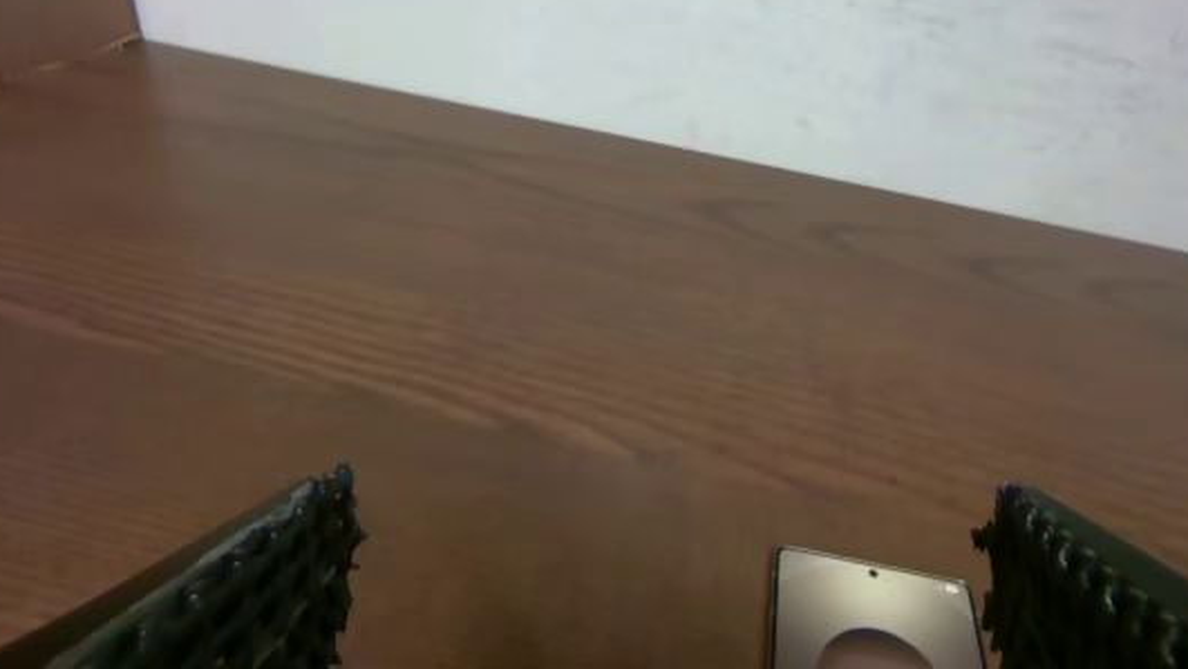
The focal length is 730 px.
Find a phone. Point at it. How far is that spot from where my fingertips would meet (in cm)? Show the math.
Where the fingertips would meet: at (680, 524), depth ≈ 9.5 cm
Phone: at (864, 614), depth ≈ 26.4 cm
Ahead = object depth − fingertip depth = 26.4 − 9.5 = 16.9 cm
Right of the fingertips ≈ 6.5 cm
Down from the fingertips ≈ 9.3 cm
Distance = √(ahead² + right² + down²) = √(16.9² + 6.5² + 9.3²) = 20.4 cm
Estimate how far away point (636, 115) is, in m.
0.605
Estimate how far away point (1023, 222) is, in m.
0.613
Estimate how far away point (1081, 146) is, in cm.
58.5
